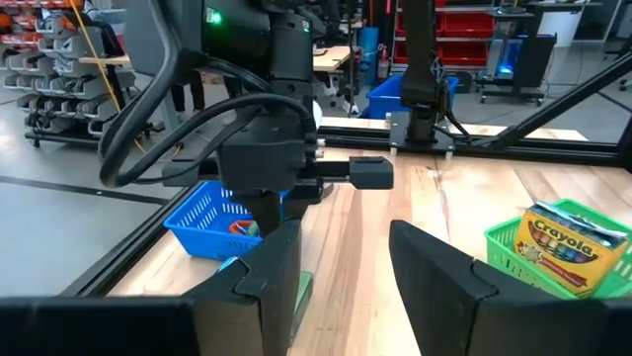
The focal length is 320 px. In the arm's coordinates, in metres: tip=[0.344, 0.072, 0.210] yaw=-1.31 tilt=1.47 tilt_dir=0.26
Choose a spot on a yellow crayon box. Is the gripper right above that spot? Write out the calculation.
Yellow crayon box: pixel (571, 247)
Where the gripper would land: below the picture
Offset right in the picture ≈ 0.212 m
Offset up in the picture ≈ 0.141 m
Picture right, in the arm's axes = (cos(yaw), sin(yaw)) = (cos(-1.31), sin(-1.31)) = (0.258, -0.966)
Picture up, in the arm's axes = (-sin(yaw), cos(yaw)) = (0.966, 0.258)
Move = offset right × picture right + offset up × picture up = 0.212 × (0.258, -0.966) + 0.141 × (0.966, 0.258) = (0.191, -0.168) m
Target = tip + move = (0.344, 0.072) + (0.191, -0.168) = (0.535, -0.096) m
Length of the move = √(0.191² + (-0.168)²) = 0.254 m
Lined up (within 0.02 m)? 0.254 ≥ 0.02, so no
